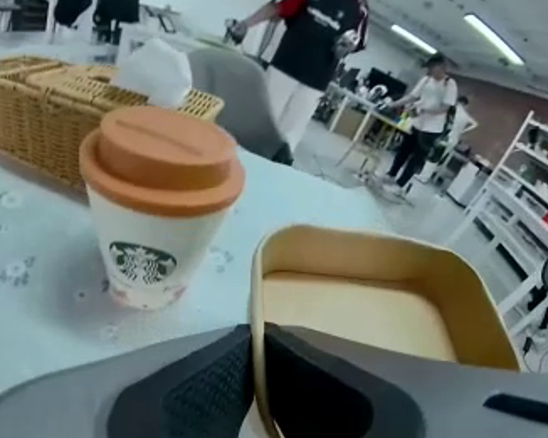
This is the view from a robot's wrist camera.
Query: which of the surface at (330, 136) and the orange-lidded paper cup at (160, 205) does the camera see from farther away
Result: The surface at (330, 136).
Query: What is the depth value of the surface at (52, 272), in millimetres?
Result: 140 millimetres.
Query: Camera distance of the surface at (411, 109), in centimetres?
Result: 234.8 centimetres.
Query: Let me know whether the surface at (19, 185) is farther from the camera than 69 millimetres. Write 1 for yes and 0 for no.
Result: 1
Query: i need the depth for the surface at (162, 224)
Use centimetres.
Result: 10.0 centimetres.
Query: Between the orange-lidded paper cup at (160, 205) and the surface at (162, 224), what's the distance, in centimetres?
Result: 1.1 centimetres.
